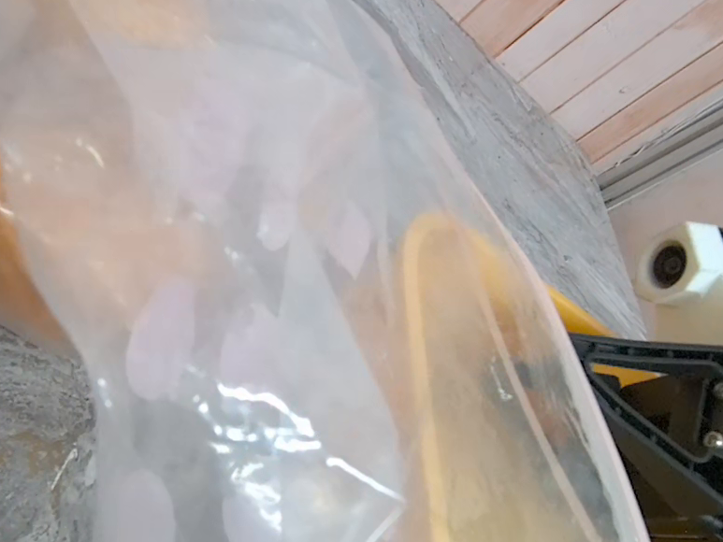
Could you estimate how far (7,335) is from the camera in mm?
178

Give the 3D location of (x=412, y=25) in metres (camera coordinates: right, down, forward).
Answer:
(0.036, -0.188, 0.568)

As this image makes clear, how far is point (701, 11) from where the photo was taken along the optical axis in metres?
0.73

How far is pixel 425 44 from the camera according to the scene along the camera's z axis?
568 millimetres

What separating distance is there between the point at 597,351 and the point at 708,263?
0.08 m

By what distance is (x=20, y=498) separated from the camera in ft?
0.53

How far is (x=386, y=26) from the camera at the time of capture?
52.0cm

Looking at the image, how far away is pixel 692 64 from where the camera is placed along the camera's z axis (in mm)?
784

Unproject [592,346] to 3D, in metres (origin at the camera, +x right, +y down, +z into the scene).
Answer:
(0.087, 0.029, 0.262)

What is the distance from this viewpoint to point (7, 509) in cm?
15.6

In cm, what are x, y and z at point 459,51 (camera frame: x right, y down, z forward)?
(8.2, -18.4, 63.0)

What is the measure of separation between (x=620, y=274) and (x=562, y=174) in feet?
0.40

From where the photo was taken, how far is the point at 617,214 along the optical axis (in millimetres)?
885

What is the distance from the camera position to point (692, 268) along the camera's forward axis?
0.31m
